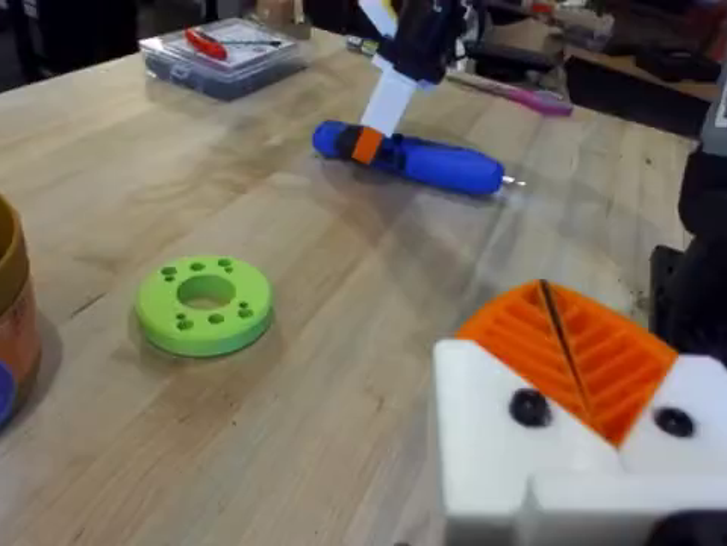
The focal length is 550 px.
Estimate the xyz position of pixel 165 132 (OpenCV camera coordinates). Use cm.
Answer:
(-21.0, -15.0, 61.2)

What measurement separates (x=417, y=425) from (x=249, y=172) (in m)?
0.33

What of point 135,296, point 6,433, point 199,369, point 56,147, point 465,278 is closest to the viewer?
point 6,433

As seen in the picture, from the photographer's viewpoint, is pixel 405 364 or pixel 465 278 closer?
pixel 405 364

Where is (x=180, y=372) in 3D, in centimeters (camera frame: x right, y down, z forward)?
(-11.4, 6.3, 35.8)

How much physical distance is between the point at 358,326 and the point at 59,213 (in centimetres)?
26.8

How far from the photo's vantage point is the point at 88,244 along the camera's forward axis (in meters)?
0.45

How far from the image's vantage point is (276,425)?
1.096 feet

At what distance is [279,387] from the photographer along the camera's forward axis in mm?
357

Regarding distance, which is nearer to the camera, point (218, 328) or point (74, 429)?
point (74, 429)

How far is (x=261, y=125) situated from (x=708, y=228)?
48.2cm

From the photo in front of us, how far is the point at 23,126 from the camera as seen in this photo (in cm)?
58.2

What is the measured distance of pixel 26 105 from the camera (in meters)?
0.62

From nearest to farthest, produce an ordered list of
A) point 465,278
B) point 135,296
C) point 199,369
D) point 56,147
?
1. point 199,369
2. point 135,296
3. point 465,278
4. point 56,147

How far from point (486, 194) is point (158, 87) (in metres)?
0.42

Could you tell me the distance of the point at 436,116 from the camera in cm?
76.2

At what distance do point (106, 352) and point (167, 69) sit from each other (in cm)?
46.6

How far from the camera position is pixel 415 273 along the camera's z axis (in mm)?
470

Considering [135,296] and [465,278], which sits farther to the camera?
[465,278]

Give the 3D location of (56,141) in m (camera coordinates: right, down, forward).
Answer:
(-0.298, -0.128, 0.566)

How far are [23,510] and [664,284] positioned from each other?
0.49m

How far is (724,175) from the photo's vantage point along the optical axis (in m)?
0.36

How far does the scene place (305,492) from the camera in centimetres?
30.2
